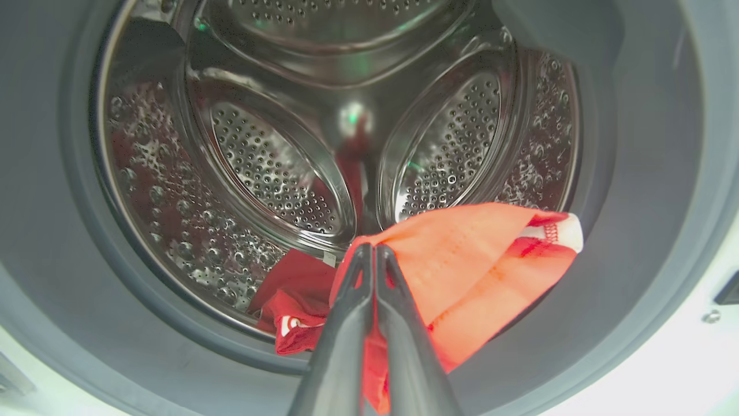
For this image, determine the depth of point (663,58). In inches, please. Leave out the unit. 3.4
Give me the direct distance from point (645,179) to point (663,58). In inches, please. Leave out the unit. 1.7
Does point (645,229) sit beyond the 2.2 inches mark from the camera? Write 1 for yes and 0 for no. 1
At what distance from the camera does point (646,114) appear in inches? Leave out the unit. 3.8
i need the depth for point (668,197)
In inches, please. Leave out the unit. 4.0
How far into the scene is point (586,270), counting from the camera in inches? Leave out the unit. 5.2
